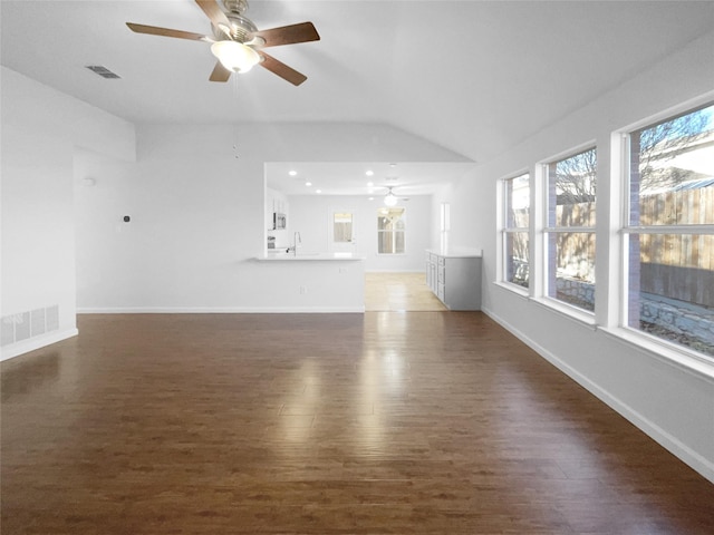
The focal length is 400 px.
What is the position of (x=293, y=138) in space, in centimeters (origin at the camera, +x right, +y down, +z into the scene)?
(-95, -193, 595)

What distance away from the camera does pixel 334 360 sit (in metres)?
3.85

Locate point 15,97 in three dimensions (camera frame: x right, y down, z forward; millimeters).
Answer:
(-3436, -1710, 3986)

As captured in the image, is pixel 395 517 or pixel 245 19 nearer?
pixel 395 517

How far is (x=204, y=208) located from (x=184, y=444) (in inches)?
174

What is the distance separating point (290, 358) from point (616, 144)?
130 inches

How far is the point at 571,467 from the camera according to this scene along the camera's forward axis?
6.84ft

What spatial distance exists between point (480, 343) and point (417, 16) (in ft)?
10.6

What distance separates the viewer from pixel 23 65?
3826mm

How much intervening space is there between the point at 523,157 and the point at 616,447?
3.25 m

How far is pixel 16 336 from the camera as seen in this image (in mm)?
4047

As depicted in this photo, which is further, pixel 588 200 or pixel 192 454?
pixel 588 200

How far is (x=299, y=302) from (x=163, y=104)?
10.7 ft

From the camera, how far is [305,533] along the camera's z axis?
1.64 metres

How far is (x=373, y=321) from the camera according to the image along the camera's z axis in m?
5.57

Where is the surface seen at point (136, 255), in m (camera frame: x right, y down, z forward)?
(-3.40, -0.18, 6.11)

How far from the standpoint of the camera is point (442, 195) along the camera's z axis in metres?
9.99

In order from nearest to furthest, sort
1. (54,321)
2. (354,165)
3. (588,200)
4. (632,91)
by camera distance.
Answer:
(632,91), (588,200), (54,321), (354,165)

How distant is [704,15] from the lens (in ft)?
6.54

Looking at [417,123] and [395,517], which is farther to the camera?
[417,123]

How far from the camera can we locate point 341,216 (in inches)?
464

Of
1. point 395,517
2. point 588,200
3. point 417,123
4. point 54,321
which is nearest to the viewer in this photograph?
point 395,517

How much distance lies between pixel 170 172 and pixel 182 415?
14.6 feet
